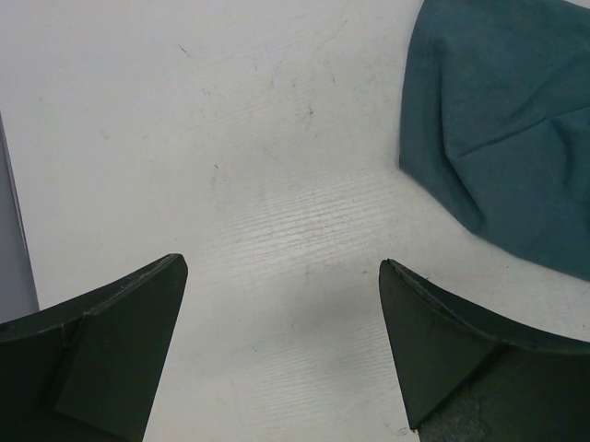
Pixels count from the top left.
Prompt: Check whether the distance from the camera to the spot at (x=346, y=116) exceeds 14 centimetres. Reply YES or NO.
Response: YES

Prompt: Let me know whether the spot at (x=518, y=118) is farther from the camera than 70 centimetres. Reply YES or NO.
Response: NO

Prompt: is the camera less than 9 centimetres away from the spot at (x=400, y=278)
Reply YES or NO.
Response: NO

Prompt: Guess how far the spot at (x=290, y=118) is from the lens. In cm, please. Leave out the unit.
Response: 31.8

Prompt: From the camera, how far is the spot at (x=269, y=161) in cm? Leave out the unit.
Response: 31.7

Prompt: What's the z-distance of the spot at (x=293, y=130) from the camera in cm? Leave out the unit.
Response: 31.7

